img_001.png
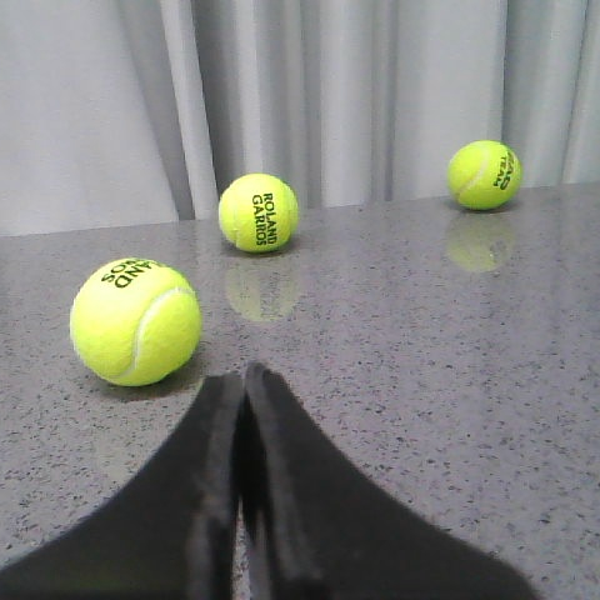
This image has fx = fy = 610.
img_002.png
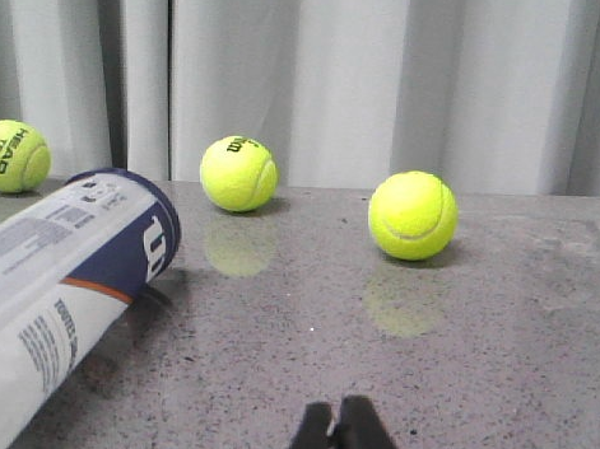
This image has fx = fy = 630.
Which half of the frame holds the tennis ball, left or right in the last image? right
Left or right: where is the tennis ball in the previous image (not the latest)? left
